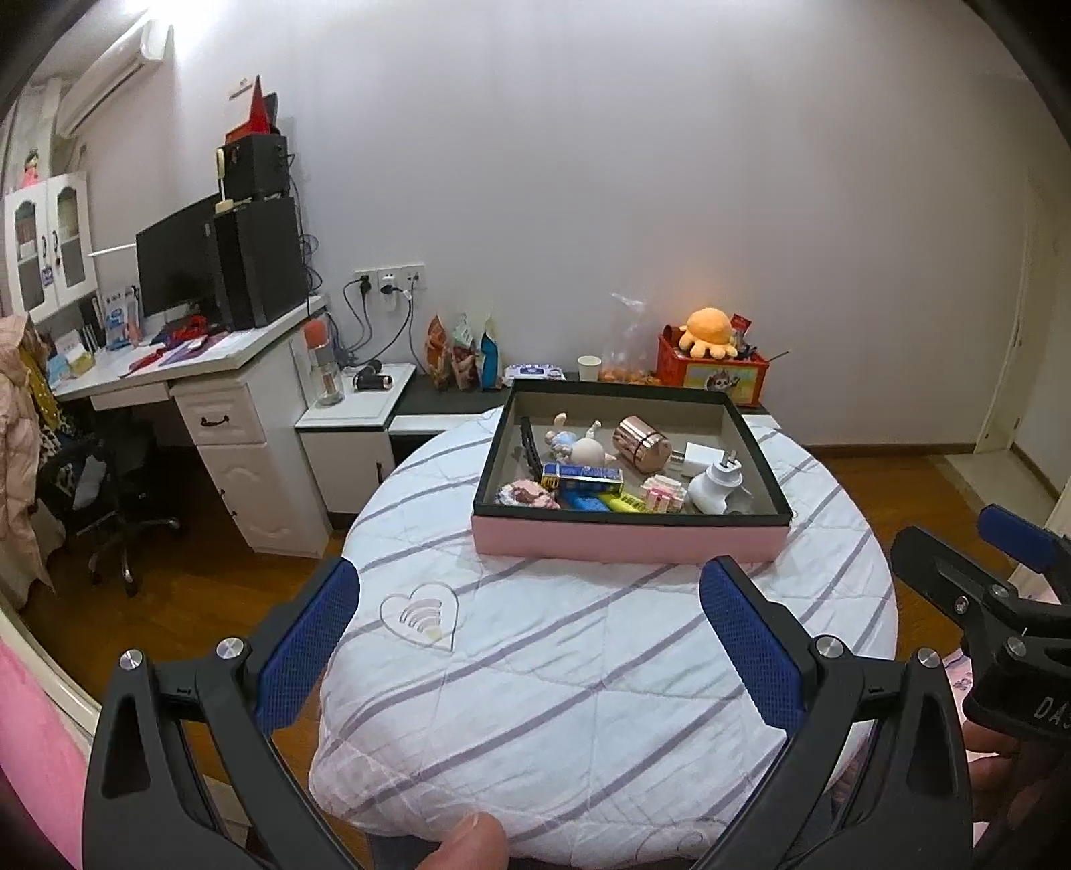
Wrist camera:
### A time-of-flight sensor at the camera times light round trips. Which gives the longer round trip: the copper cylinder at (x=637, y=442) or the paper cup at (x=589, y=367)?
the paper cup

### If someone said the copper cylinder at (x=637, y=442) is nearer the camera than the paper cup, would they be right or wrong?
right

